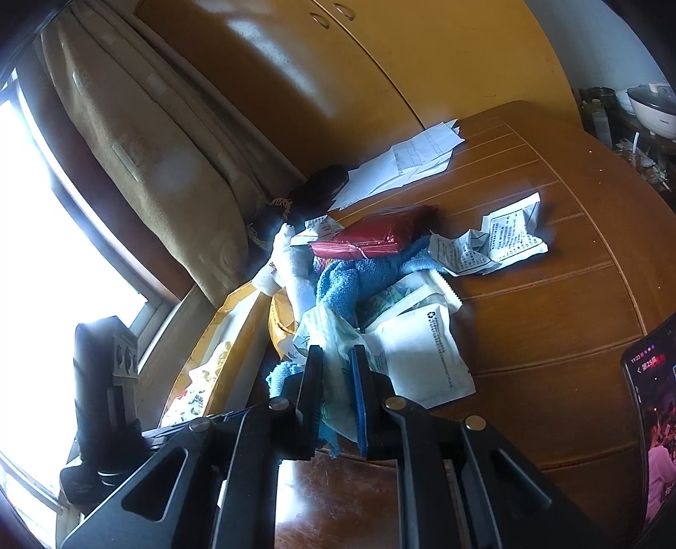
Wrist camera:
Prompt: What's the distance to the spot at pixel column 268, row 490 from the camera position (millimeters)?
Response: About 45 mm

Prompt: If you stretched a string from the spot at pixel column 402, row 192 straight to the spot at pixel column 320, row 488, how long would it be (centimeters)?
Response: About 41.5 cm

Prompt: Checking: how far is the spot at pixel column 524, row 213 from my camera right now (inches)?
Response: About 6.9 in

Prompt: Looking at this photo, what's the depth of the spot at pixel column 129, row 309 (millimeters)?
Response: About 509 mm

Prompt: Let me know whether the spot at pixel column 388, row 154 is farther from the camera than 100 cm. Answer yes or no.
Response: No

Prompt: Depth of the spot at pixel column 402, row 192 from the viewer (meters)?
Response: About 0.403 m

